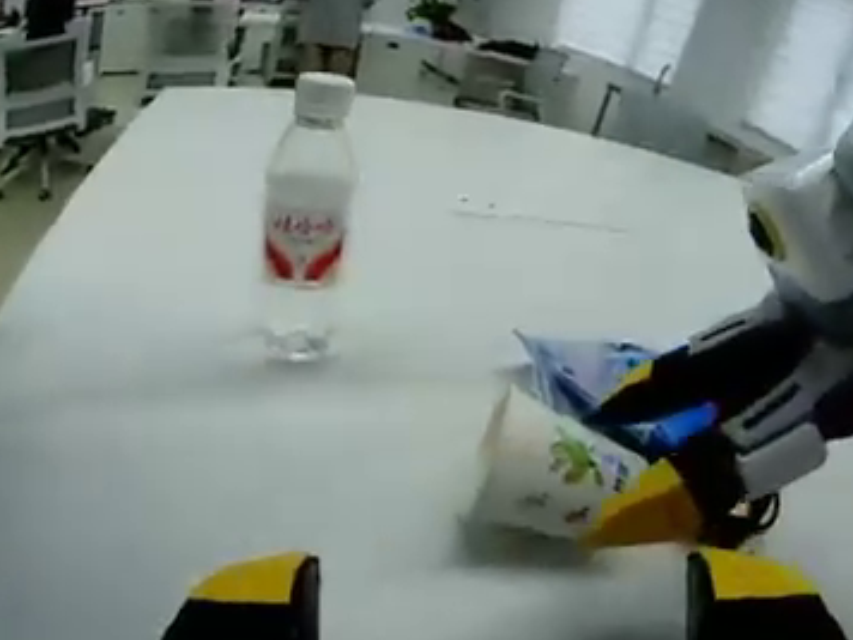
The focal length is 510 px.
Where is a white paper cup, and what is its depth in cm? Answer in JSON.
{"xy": [547, 471], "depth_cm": 23.5}
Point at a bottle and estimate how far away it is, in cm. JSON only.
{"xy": [312, 173], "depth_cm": 25.0}
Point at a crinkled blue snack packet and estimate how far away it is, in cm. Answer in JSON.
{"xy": [578, 375], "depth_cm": 34.3}
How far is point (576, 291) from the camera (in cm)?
51.7
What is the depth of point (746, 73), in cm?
254.7
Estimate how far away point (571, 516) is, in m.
0.239
